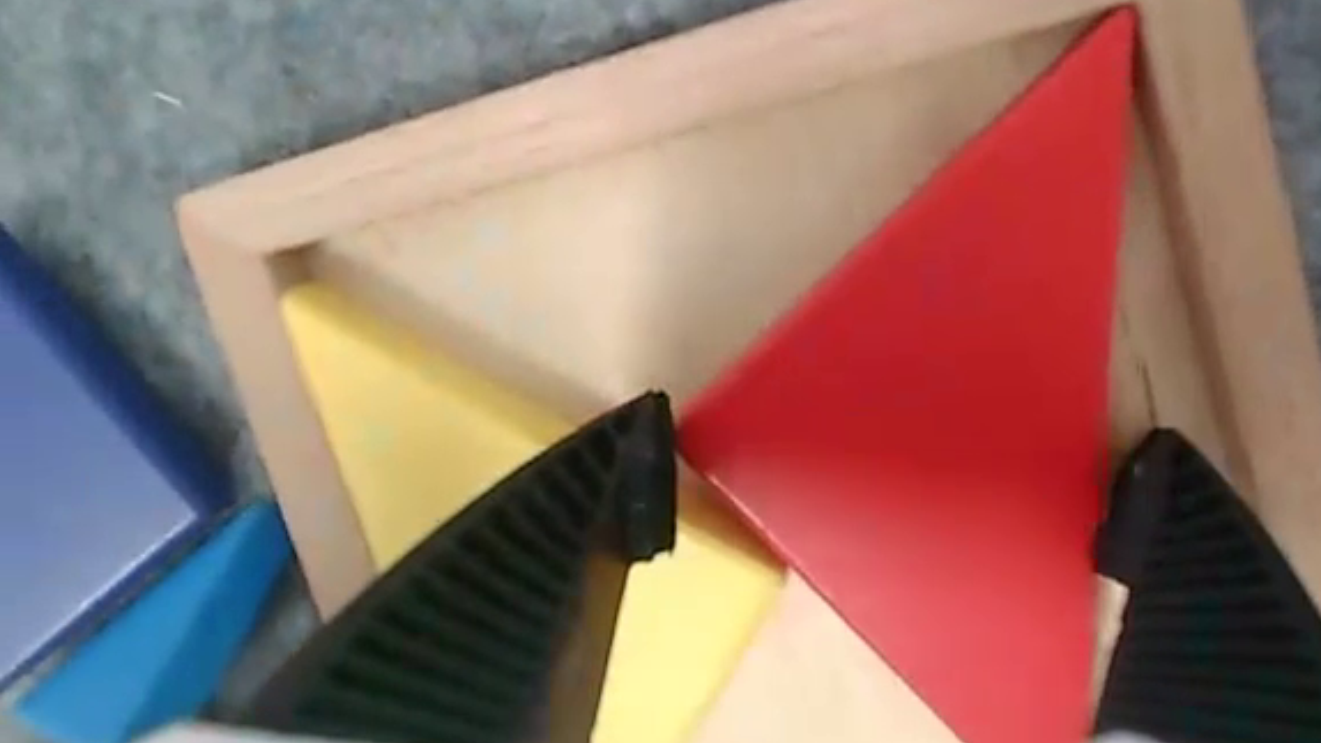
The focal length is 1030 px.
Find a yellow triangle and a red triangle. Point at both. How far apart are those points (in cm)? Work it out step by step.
Yellow triangle: pixel (424, 431), depth ~ 12.7 cm
Red triangle: pixel (910, 431), depth ~ 11.4 cm
Gap in the image plane ~ 5.8 cm
Depth gap = 12.7 - 11.4 = 1.3 cm
Straight-line distance = sqrt(gap in the image plane**2 + depth gap**2) = sqrt(5.8**2 + 1.3**2) = 5.9 cm
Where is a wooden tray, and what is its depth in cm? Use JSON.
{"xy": [592, 228], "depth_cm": 12.4}
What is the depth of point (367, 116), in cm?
12.7
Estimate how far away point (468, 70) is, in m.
0.124
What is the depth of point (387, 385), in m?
0.127
